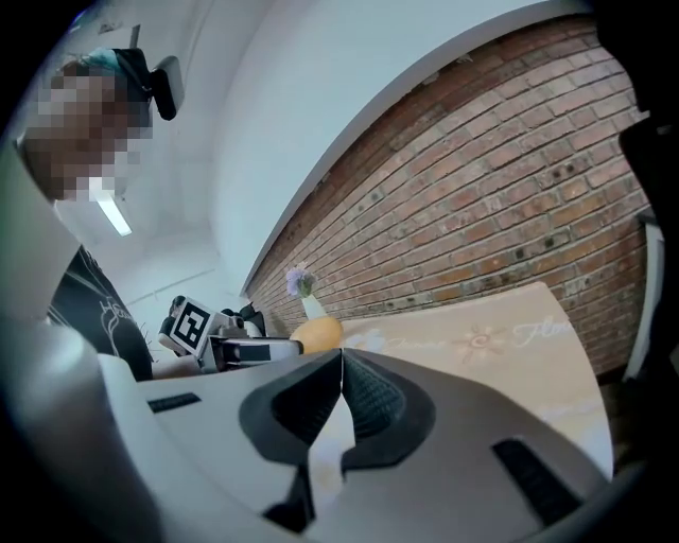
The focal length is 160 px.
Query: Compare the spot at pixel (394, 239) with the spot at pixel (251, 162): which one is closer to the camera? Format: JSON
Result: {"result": "spot at pixel (394, 239)"}
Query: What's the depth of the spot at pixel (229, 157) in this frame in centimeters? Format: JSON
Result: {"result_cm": 117.0}
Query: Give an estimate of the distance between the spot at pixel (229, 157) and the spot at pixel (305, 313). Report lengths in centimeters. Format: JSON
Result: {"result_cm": 168.3}
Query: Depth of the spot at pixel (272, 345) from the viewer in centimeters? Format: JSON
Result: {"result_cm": 18.7}
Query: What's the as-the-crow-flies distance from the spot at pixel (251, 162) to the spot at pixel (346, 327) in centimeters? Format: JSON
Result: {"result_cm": 123.1}
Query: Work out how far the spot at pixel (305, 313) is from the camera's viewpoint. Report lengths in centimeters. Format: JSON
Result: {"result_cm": 142.4}
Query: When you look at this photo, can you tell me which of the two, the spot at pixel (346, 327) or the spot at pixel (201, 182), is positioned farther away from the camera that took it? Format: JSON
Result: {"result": "spot at pixel (201, 182)"}
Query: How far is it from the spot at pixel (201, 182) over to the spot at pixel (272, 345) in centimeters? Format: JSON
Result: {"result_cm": 299.9}
